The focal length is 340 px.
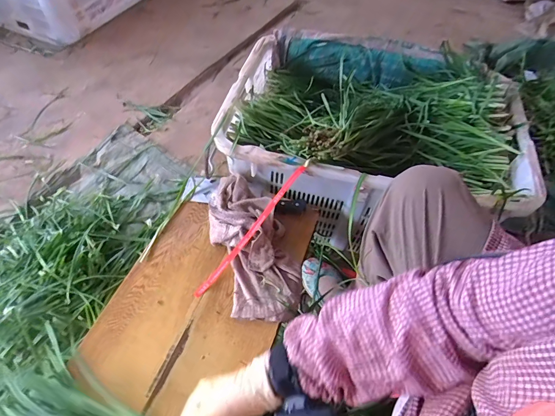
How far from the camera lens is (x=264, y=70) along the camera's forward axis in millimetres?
1015

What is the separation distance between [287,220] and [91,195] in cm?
66.3

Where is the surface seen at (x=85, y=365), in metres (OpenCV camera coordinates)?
(-0.304, 0.251, 0.538)

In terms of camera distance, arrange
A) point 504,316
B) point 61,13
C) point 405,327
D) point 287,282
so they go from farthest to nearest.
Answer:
point 61,13, point 287,282, point 405,327, point 504,316

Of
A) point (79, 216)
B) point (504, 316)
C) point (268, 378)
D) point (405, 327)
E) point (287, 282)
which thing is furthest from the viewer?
point (79, 216)

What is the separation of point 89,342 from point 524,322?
0.599m

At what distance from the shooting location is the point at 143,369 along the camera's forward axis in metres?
0.551

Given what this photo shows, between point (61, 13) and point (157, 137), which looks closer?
point (157, 137)

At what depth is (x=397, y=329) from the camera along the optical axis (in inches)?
13.94

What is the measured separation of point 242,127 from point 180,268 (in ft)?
1.085

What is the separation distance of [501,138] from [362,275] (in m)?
0.462

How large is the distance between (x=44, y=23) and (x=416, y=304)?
76.89 inches

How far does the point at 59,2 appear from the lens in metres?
1.520

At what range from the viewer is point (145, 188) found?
1084 mm

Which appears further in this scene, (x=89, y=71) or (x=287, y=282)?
(x=89, y=71)

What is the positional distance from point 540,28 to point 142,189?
213.0 cm

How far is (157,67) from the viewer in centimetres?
156.4

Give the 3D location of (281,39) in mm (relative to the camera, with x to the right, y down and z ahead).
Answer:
(12, -504, 1016)

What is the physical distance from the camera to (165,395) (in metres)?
0.532

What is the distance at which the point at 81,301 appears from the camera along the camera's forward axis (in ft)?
2.644

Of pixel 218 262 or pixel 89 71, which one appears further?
pixel 89 71

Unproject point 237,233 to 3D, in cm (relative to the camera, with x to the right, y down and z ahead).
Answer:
(-7.7, 4.9, 66.3)

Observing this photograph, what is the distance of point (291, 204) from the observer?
2.447 feet
